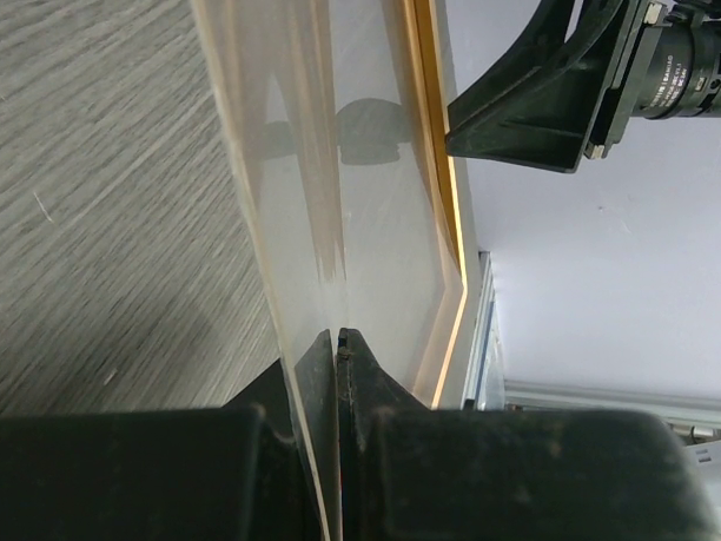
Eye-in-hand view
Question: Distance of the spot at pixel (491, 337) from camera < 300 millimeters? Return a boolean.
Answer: false

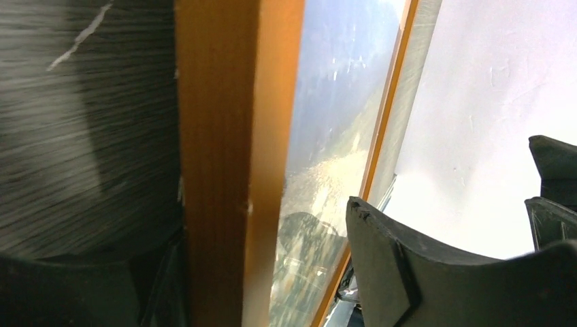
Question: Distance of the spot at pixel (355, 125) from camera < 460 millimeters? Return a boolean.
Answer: true

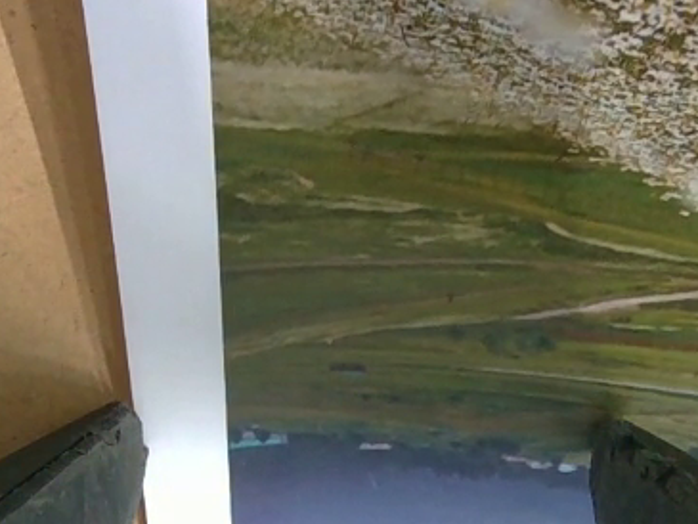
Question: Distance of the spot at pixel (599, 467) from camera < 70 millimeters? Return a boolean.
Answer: false

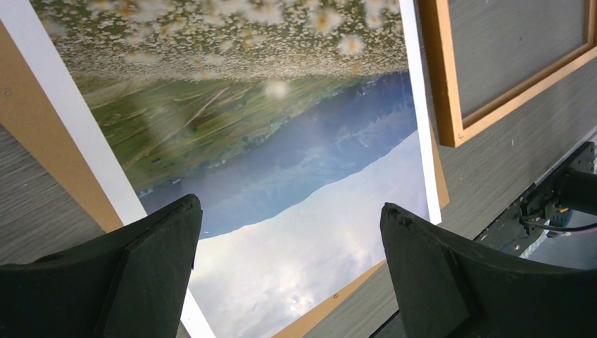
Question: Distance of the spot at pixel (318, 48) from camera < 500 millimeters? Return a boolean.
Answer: true

